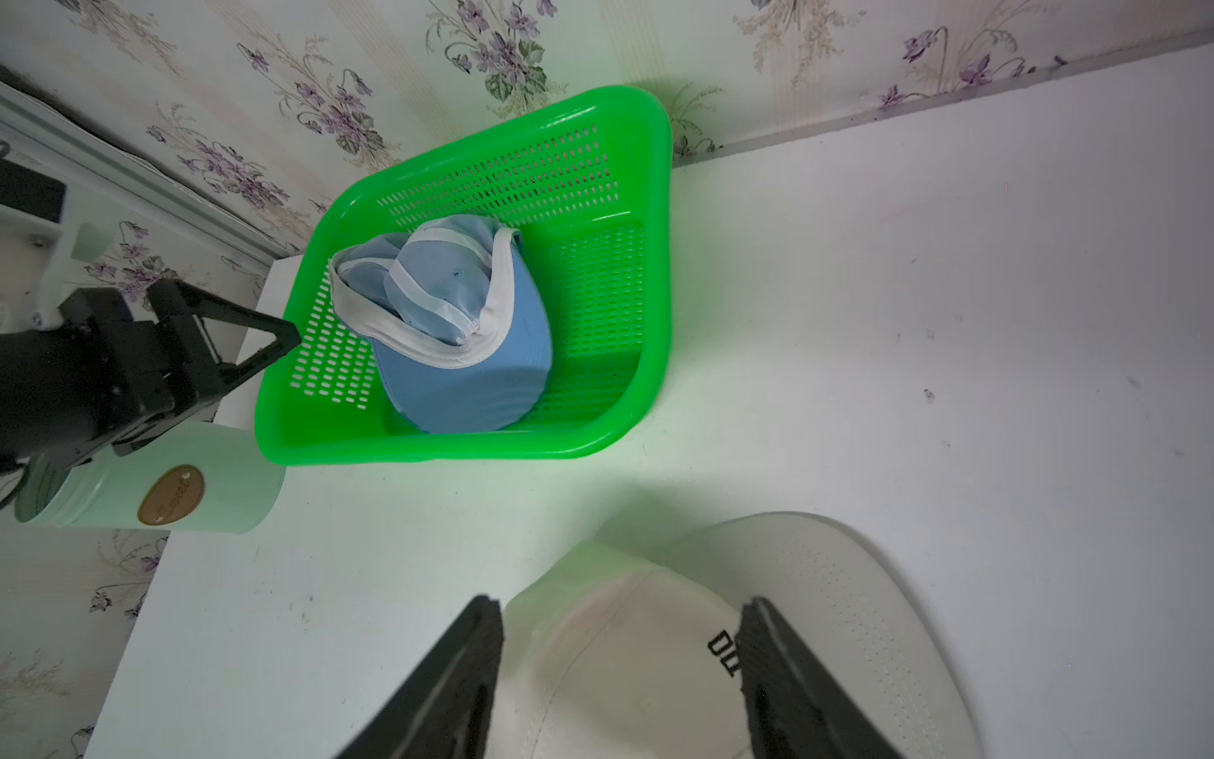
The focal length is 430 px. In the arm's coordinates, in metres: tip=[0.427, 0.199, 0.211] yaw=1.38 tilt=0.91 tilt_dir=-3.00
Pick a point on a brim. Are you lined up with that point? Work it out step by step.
Brim: pixel (781, 557)
Spot straight below the gripper: (737, 583)
Offset right in the picture ≈ 0.028 m
Offset up in the picture ≈ 0.015 m
Picture right, in the arm's axes = (cos(yaw), sin(yaw)) = (cos(1.38), sin(1.38)) = (0.190, 0.982)
Picture up, in the arm's axes = (-sin(yaw), cos(yaw)) = (-0.982, 0.190)
Move = offset right × picture right + offset up × picture up = 0.028 × (0.190, 0.982) + 0.015 × (-0.982, 0.190) = (-0.009, 0.030) m
Target = tip + move = (0.427, 0.199) + (-0.009, 0.030) = (0.418, 0.229) m
Distance to move = √((-0.009)² + 0.030²) = 0.031 m
Lined up (within 0.02 m)? 0.031 ≥ 0.02, so no
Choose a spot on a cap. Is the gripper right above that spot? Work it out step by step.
Cap: pixel (444, 304)
Spot straight below the gripper: (737, 583)
Offset right in the picture ≈ -0.234 m
Offset up in the picture ≈ 0.213 m
Picture right, in the arm's axes = (cos(yaw), sin(yaw)) = (cos(1.38), sin(1.38)) = (0.190, 0.982)
Picture up, in the arm's axes = (-sin(yaw), cos(yaw)) = (-0.982, 0.190)
Move = offset right × picture right + offset up × picture up = -0.234 × (0.190, 0.982) + 0.213 × (-0.982, 0.190) = (-0.254, -0.189) m
Target = tip + move = (0.427, 0.199) + (-0.254, -0.189) = (0.173, 0.010) m
Distance to move = √((-0.254)² + (-0.189)²) = 0.317 m
Lined up (within 0.02 m)? 0.317 ≥ 0.02, so no
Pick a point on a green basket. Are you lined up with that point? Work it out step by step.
Green basket: pixel (566, 172)
Spot straight below the gripper: (737, 583)
Offset right in the picture ≈ -0.109 m
Offset up in the picture ≈ 0.306 m
Picture right, in the arm's axes = (cos(yaw), sin(yaw)) = (cos(1.38), sin(1.38)) = (0.190, 0.982)
Picture up, in the arm's axes = (-sin(yaw), cos(yaw)) = (-0.982, 0.190)
Move = offset right × picture right + offset up × picture up = -0.109 × (0.190, 0.982) + 0.306 × (-0.982, 0.190) = (-0.321, -0.049) m
Target = tip + move = (0.427, 0.199) + (-0.321, -0.049) = (0.106, 0.150) m
Distance to move = √((-0.321)² + (-0.049)²) = 0.325 m
Lined up (within 0.02 m)? 0.325 ≥ 0.02, so no
